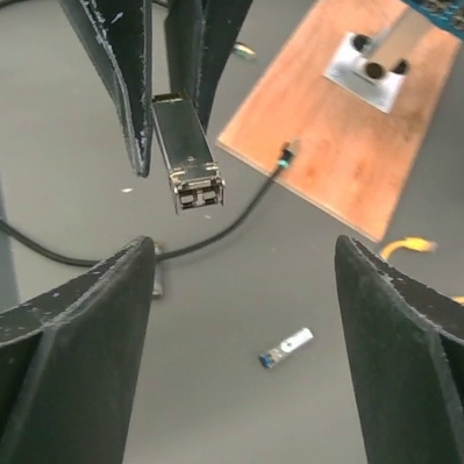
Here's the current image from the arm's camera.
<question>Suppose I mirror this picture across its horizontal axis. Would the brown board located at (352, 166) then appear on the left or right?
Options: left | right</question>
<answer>right</answer>
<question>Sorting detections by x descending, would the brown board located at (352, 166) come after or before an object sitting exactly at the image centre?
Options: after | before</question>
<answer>before</answer>
